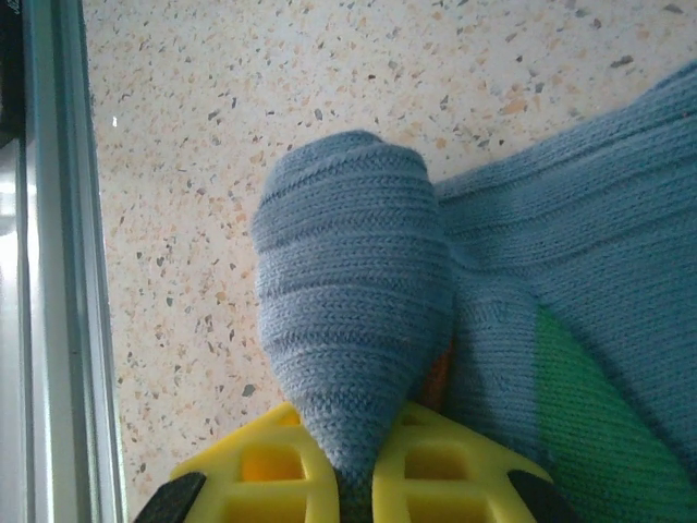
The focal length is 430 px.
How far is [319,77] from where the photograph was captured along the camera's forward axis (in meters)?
0.138

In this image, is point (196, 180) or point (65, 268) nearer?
point (196, 180)

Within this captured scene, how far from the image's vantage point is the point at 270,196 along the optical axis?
0.083m

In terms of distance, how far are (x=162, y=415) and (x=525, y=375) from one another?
124 mm

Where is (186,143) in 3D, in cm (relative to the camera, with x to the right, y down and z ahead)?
(-6.3, -4.7, 16.3)

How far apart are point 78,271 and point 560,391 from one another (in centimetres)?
20.8

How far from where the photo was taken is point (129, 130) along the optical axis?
0.182m

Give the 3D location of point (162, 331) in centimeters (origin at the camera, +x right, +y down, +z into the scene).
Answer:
(-6.8, 2.4, 15.4)

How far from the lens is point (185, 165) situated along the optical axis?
162 mm

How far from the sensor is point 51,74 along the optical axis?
0.759 ft

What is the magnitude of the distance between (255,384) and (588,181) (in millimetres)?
105

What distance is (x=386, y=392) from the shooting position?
0.072m

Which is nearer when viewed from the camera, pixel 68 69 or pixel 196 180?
pixel 196 180

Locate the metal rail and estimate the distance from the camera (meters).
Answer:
[60, 272], 0.204 meters

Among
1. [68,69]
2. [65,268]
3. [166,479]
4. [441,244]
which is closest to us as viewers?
[441,244]

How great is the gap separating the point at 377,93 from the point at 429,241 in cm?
6.8

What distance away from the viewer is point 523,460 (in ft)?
0.212

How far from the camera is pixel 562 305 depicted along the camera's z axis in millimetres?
86
